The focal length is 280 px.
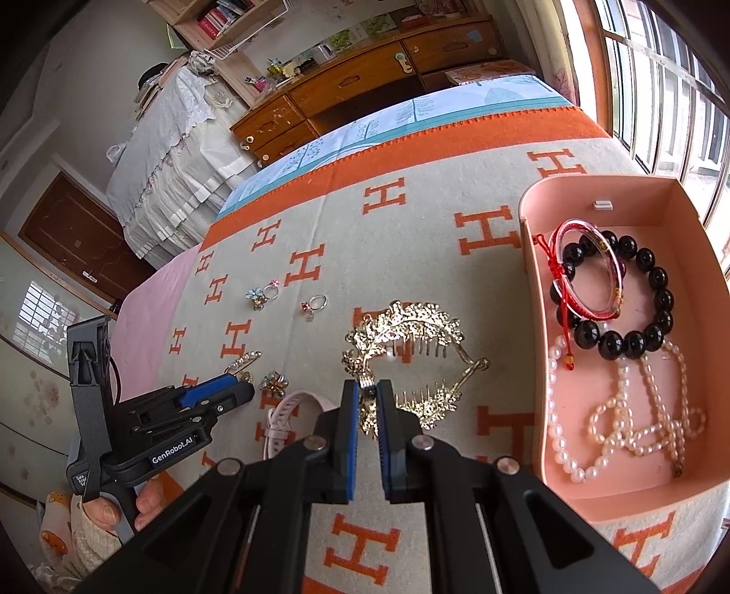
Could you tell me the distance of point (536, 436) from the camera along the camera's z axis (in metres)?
0.102

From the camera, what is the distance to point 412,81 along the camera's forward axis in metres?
0.770

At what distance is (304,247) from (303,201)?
0.094 m

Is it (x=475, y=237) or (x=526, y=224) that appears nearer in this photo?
(x=526, y=224)

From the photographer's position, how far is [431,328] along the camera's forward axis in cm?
14.8

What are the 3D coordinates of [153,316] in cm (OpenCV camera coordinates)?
(-81.2, 0.6, 84.4)

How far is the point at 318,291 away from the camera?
24.4cm

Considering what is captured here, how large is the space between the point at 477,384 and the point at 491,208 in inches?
5.42

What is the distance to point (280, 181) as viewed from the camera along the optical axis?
42.2 centimetres

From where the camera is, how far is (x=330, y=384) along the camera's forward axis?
0.196 meters

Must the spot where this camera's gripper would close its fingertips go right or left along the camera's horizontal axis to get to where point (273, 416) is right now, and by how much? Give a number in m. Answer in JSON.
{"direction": "left", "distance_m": 0.068}

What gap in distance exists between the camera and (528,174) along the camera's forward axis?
0.189 meters

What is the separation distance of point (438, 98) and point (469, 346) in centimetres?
39.6

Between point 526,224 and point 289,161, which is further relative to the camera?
point 289,161

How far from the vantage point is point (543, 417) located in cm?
8.6

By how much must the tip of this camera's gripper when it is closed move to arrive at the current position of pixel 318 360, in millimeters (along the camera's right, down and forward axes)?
(-38, -1, 81)

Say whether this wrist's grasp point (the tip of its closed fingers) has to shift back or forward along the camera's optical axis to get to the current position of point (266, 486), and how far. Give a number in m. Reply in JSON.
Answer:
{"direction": "back", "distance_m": 0.070}

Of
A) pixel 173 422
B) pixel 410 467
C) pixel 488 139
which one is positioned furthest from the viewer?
pixel 488 139

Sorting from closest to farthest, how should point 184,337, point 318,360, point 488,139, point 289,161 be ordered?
point 318,360
point 488,139
point 184,337
point 289,161

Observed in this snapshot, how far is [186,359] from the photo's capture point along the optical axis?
1.059 feet

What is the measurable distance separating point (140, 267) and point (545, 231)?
11.127 feet

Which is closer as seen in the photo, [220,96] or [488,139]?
[488,139]

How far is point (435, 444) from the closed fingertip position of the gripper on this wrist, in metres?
0.055

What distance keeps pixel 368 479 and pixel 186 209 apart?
5.580 ft

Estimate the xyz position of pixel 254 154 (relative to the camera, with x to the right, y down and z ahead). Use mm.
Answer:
(-576, -829, 1187)

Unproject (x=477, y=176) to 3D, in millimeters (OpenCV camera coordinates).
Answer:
(101, -125, 216)

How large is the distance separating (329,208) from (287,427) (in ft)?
0.758
